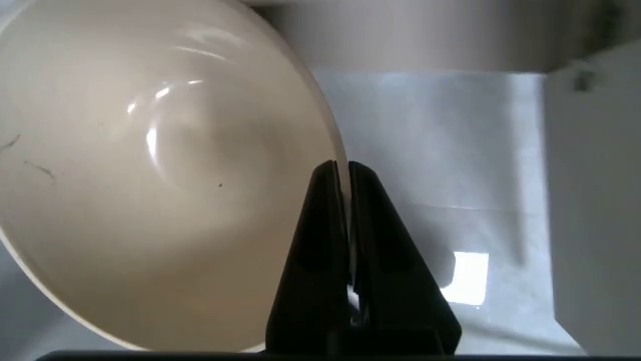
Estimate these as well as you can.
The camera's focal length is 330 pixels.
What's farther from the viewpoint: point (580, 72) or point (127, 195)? Point (580, 72).
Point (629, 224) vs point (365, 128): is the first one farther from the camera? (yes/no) No.
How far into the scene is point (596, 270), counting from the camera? 0.422 m.
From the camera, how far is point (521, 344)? 0.704 m.
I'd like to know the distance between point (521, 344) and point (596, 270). 0.380 m.
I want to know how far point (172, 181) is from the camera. 0.180 m.
